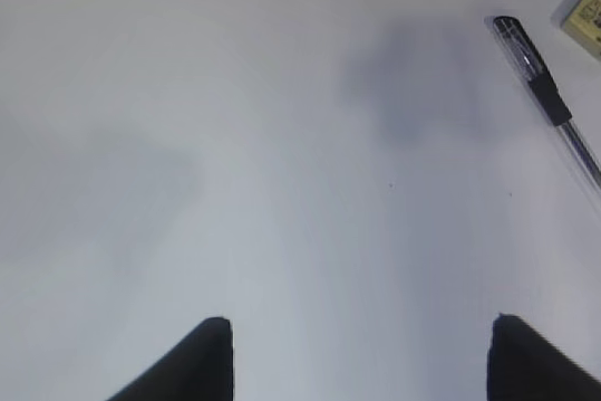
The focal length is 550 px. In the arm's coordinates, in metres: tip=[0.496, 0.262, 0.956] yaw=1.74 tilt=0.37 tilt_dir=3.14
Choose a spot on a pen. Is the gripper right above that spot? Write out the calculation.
Pen: pixel (569, 130)
Going straight down, the gripper lands at: (333, 268)
Offset right in the image ≈ 0.130 m
Offset up in the image ≈ 0.078 m
Image right, in the arm's axes = (cos(yaw), sin(yaw)) = (cos(1.74), sin(1.74)) = (-0.168, 0.986)
Image up, in the arm's axes = (-sin(yaw), cos(yaw)) = (-0.986, -0.168)
Move = offset right · image right + offset up · image up = 0.130 · (-0.168, 0.986) + 0.078 · (-0.986, -0.168) = (-0.099, 0.115) m
New position = tip + move = (0.496, 0.262) + (-0.099, 0.115) = (0.397, 0.377) m
Distance to move = √((-0.099)² + 0.115²) = 0.152 m
Lined up (within 0.02 m)? 0.152 ≥ 0.02, so no
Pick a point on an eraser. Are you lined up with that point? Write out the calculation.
Eraser: pixel (597, 24)
Going straight down, the gripper lands at: (333, 268)
Offset right in the image ≈ 0.140 m
Offset up in the image ≈ 0.134 m
Image right, in the arm's axes = (cos(yaw), sin(yaw)) = (cos(1.74), sin(1.74)) = (-0.168, 0.986)
Image up, in the arm's axes = (-sin(yaw), cos(yaw)) = (-0.986, -0.168)
Move = offset right · image right + offset up · image up = 0.140 · (-0.168, 0.986) + 0.134 · (-0.986, -0.168) = (-0.156, 0.116) m
New position = tip + move = (0.496, 0.262) + (-0.156, 0.116) = (0.340, 0.378) m
Distance to move = √((-0.156)² + 0.116²) = 0.194 m
Lined up (within 0.02 m)? 0.194 ≥ 0.02, so no
